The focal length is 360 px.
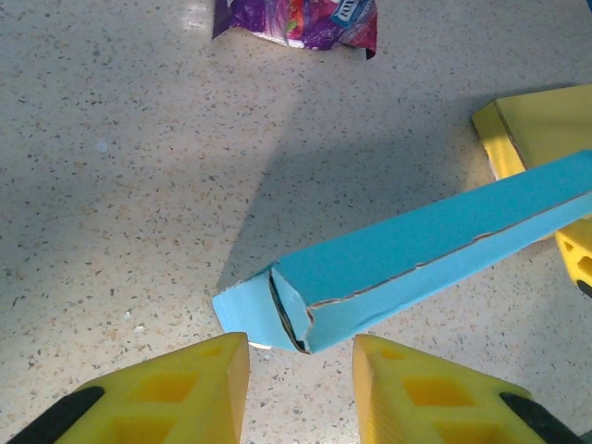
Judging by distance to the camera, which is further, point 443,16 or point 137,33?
point 443,16

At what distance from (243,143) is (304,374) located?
6.65 inches

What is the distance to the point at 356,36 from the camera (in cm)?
30.7

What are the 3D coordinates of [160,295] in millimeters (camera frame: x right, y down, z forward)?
(-84, 46, 222)

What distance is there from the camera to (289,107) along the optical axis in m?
0.292

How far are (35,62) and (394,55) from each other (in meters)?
0.297

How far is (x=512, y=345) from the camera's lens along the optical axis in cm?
30.7

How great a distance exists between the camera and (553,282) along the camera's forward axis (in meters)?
0.344

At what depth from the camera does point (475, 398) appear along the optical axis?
61 mm

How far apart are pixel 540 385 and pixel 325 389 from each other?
0.664ft

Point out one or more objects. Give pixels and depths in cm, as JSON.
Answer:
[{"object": "box", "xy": [416, 250], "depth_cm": 12.2}]

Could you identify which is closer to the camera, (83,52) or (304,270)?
(304,270)

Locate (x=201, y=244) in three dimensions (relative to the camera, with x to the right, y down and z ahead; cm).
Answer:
(-6.3, 1.5, 23.9)

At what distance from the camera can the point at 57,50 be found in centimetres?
24.0

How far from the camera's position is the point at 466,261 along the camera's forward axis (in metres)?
0.129

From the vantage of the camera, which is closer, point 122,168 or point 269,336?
point 269,336

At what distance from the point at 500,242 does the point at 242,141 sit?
19.1cm

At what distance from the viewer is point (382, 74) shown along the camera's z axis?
338mm
